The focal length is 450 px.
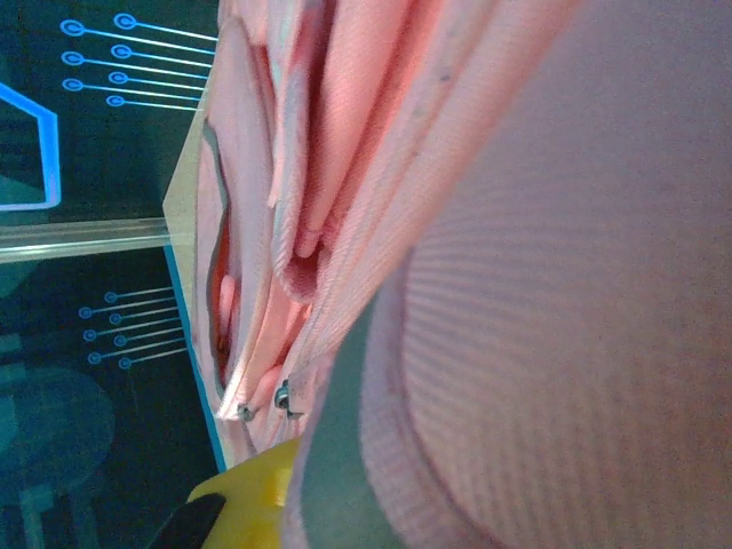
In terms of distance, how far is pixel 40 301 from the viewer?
2.184 ft

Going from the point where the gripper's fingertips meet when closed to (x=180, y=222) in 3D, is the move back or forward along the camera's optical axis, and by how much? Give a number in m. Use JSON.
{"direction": "forward", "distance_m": 0.556}

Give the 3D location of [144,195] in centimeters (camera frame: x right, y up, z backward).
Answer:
(-33.9, 12.8, -67.7)

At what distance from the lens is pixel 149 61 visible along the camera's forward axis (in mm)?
439

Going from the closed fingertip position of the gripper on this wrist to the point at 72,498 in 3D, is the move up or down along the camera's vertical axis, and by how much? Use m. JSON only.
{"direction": "down", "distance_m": 0.270}

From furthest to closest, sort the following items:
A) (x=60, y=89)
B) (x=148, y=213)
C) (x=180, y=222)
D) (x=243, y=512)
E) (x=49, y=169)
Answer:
(x=148, y=213) > (x=180, y=222) > (x=49, y=169) > (x=60, y=89) > (x=243, y=512)

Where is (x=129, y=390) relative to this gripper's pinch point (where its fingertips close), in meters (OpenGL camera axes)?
(-0.373, -0.140, -0.602)

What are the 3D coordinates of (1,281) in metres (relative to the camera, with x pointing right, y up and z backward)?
(-0.535, -0.004, -0.647)

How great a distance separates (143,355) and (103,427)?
118 mm

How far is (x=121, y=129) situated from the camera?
524 mm

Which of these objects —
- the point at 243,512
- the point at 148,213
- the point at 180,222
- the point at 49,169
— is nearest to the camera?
the point at 243,512

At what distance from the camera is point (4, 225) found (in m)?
0.642

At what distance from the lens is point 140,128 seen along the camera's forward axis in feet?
1.740

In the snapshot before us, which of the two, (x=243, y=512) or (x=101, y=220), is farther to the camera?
(x=101, y=220)

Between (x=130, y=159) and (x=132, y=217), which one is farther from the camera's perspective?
(x=132, y=217)

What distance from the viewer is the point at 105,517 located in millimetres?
630

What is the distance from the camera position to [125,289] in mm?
733

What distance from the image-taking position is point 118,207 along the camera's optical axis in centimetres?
68.8

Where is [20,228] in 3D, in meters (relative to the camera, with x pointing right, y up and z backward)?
(-0.513, 0.075, -0.654)

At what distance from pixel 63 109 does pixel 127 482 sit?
20.33 inches

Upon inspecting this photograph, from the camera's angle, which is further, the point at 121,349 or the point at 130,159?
the point at 121,349

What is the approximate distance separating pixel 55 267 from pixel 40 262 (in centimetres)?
2.0

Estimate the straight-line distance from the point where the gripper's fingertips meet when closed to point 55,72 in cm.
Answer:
50.1

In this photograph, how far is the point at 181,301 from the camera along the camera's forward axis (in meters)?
0.763

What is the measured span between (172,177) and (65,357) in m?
0.312

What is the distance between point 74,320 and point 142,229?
17.7 cm

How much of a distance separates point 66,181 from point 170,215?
141 mm
